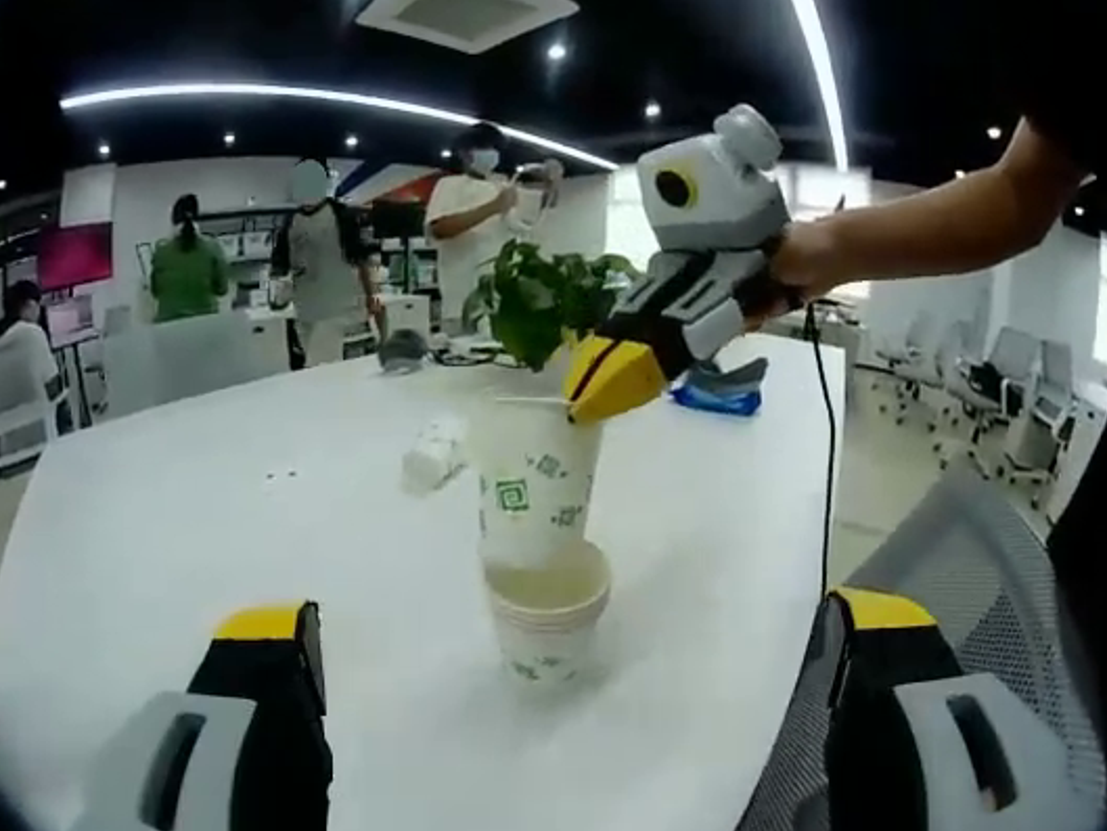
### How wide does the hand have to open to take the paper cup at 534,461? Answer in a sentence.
The width across the paper cup at 534,461 works out to 5.6 centimetres.

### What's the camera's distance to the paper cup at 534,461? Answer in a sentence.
From the lens, the paper cup at 534,461 is about 20.7 centimetres away.

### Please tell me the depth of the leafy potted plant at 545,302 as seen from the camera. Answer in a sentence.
Looking through the camera, the leafy potted plant at 545,302 is about 79.3 centimetres away.

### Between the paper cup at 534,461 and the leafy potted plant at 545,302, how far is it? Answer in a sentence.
As the crow flies, the leafy potted plant at 545,302 to the paper cup at 534,461 is 62.1 centimetres.

